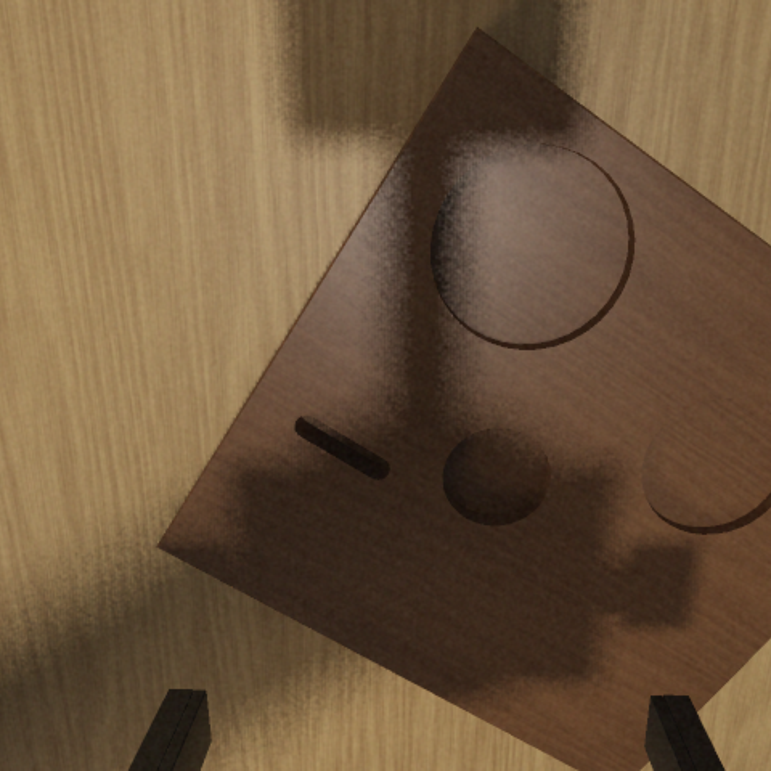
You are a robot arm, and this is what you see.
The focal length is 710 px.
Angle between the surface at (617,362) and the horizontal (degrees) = 0
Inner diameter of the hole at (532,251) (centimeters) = 4
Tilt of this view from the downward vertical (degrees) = 19
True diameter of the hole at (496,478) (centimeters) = 2
